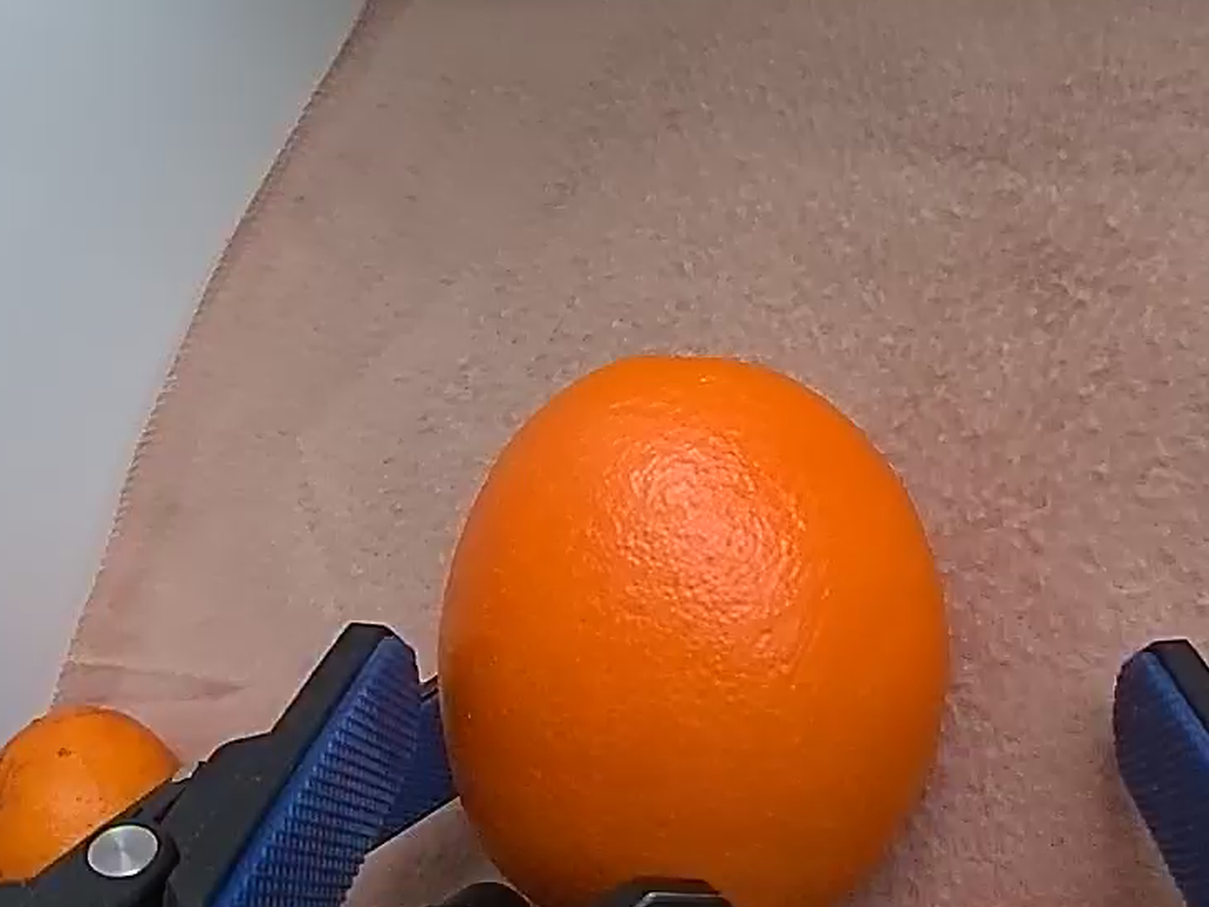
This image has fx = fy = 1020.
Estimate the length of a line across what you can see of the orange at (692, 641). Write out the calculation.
True size: about 6.1 cm
Edges: (443, 617), (946, 667)
Apparent size = sqrt((946 - 443)^2 + (667 - 617)^2) = 505 px
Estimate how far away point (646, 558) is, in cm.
10.7
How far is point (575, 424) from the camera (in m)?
0.119
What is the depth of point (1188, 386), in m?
0.130
